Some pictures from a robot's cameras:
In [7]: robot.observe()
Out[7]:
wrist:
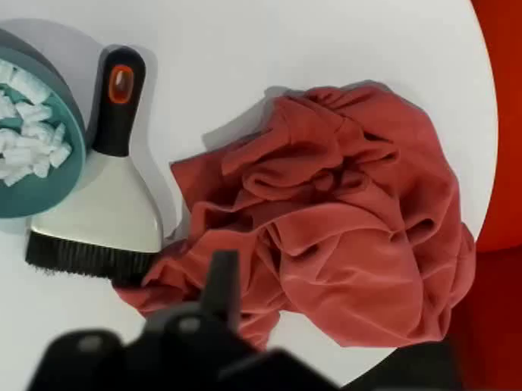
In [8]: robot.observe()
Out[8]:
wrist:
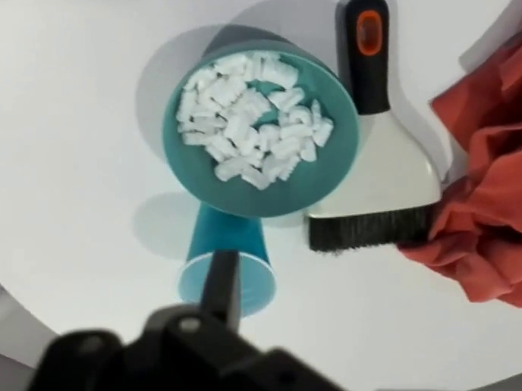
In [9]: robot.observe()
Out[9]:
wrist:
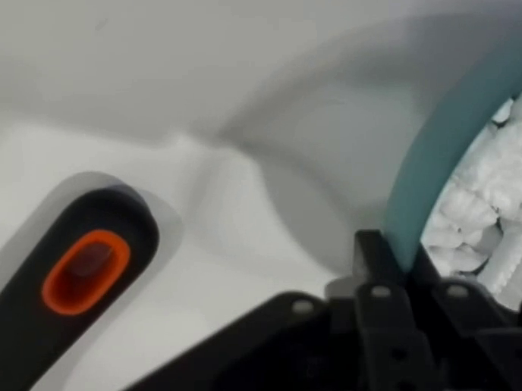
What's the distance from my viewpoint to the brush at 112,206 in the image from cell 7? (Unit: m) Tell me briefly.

Estimated at 0.596 metres.

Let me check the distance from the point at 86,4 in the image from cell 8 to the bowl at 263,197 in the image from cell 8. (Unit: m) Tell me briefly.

Straight line: 0.229 metres.

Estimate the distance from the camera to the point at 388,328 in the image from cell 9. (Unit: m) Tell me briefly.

0.107 metres or so.

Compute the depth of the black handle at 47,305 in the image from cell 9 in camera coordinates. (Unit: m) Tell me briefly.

0.209 metres from the camera.

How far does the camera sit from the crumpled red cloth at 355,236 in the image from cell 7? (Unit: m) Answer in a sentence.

The depth is 0.565 metres.

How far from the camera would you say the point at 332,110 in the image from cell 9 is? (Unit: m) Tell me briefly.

About 0.216 metres.

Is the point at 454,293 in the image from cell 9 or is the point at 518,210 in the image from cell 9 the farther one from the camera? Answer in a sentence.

The point at 518,210 in the image from cell 9 is the farther one.

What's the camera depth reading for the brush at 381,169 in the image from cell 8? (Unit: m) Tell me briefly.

About 0.549 metres.

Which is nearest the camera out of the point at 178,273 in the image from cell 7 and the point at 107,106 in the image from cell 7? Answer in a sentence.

The point at 107,106 in the image from cell 7 is closer to the camera.

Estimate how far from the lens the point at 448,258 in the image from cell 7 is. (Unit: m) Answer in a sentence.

It's roughly 0.621 metres from the lens.

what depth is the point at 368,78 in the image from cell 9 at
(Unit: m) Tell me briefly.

0.212 metres or so.

